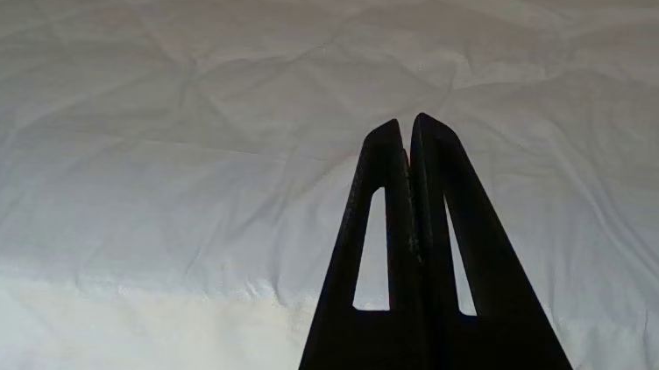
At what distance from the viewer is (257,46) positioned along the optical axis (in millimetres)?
717

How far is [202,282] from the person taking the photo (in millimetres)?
503

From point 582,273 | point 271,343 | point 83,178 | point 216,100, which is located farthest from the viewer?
point 216,100

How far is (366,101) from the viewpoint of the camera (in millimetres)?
626

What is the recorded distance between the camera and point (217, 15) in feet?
2.554

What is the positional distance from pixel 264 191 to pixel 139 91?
0.225 meters

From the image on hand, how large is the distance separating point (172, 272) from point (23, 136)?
25.2cm

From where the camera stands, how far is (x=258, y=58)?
2.298 feet

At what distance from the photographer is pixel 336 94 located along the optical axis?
63.9 centimetres

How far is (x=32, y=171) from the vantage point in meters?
0.587

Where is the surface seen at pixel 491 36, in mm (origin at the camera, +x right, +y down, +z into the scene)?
(205, -189, 708)

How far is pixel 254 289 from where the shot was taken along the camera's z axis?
0.496m

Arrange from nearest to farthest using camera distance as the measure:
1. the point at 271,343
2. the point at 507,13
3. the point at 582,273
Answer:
the point at 582,273
the point at 271,343
the point at 507,13

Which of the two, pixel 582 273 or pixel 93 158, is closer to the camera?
pixel 582 273

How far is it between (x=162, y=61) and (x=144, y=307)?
1.045 feet

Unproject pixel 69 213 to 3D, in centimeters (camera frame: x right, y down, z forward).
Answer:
(-24.4, 2.7, 55.3)

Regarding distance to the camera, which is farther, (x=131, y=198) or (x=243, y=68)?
(x=243, y=68)

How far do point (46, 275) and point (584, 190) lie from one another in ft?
1.637

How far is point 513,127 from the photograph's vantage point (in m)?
0.587

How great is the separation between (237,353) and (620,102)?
0.477m

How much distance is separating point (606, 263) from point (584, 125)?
0.171 metres

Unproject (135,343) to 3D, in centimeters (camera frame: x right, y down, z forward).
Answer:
(-18.5, 15.2, 56.4)

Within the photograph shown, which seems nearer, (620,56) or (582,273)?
(582,273)
